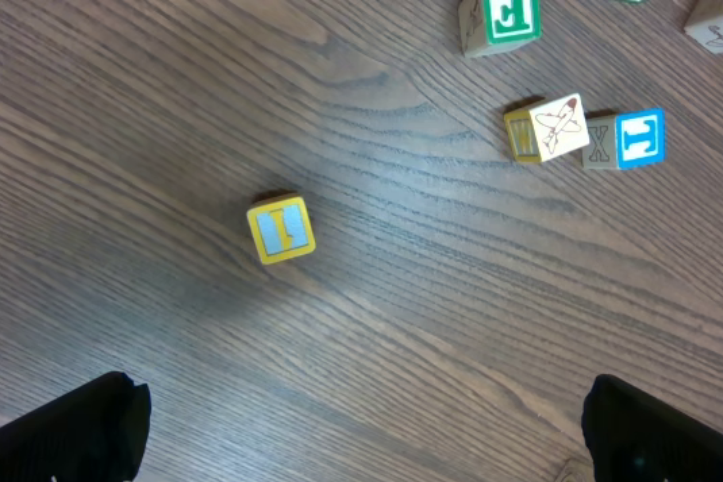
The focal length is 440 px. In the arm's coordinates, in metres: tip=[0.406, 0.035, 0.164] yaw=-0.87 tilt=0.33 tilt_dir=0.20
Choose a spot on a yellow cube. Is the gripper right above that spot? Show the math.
Yellow cube: at (277, 216)
Spot straight below the gripper: (302, 253)
Offset right in the image ≈ -0.014 m
Offset up in the image ≈ 0.026 m
Image right, in the arm's axes = (cos(yaw), sin(yaw)) = (cos(-0.87), sin(-0.87)) = (0.645, -0.764)
Image up, in the arm's axes = (-sin(yaw), cos(yaw)) = (0.764, 0.645)
Move = offset right · image right + offset up · image up = -0.014 · (0.645, -0.764) + 0.026 · (0.764, 0.645) = (0.011, 0.027) m
Goal = tip + move = (0.406, 0.035) + (0.011, 0.027) = (0.417, 0.062) m
Length of the move = √(0.011² + 0.027²) = 0.029 m
Lined up (within 0.02 m)? 0.029 ≥ 0.02, so no
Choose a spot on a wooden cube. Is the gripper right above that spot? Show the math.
Wooden cube: at (500, 22)
Spot straight below the gripper: (302, 253)
Offset right in the image ≈ 0.100 m
Offset up in the image ≈ 0.125 m
Image right, in the arm's axes = (cos(yaw), sin(yaw)) = (cos(-0.87), sin(-0.87)) = (0.645, -0.764)
Image up, in the arm's axes = (-sin(yaw), cos(yaw)) = (0.764, 0.645)
Move = offset right · image right + offset up · image up = 0.100 · (0.645, -0.764) + 0.125 · (0.764, 0.645) = (0.160, 0.004) m
Goal = tip + move = (0.406, 0.035) + (0.160, 0.004) = (0.566, 0.039) m
Length of the move = √(0.160² + 0.004²) = 0.160 m
Lined up (within 0.02 m)? 0.160 ≥ 0.02, so no
